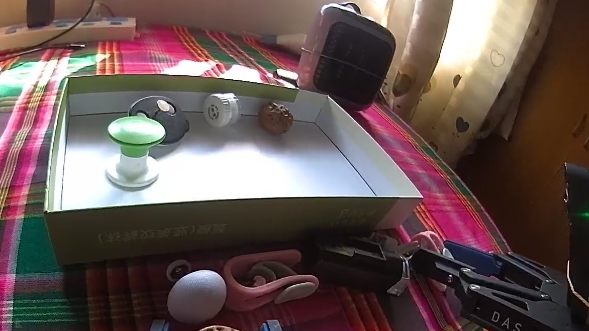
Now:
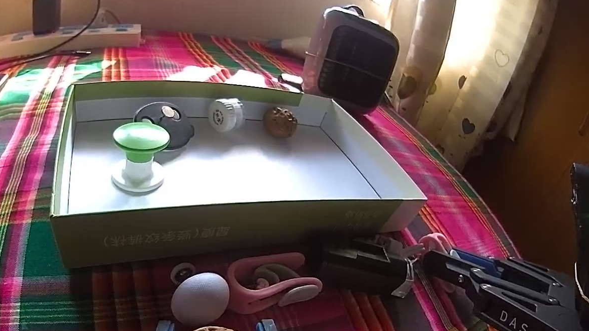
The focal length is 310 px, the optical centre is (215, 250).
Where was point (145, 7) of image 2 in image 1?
[140, 1]
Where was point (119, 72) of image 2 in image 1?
[114, 65]
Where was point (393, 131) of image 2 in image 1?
[388, 128]
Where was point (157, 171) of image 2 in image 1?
[151, 165]
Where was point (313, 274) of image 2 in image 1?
[309, 271]
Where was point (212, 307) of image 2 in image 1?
[209, 304]
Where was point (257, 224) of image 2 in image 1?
[254, 220]
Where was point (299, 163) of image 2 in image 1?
[295, 160]
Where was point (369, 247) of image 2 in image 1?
[365, 244]
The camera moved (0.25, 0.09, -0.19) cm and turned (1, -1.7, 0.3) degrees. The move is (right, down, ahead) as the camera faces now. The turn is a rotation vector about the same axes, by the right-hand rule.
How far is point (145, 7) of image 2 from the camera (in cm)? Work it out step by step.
Same point in image 1: (140, 1)
Lens distortion: too large to triangulate
Estimated depth ≈ 43.2 cm
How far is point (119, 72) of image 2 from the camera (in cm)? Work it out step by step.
Same point in image 1: (114, 65)
Lens distortion: too large to triangulate
Estimated depth ≈ 29.7 cm
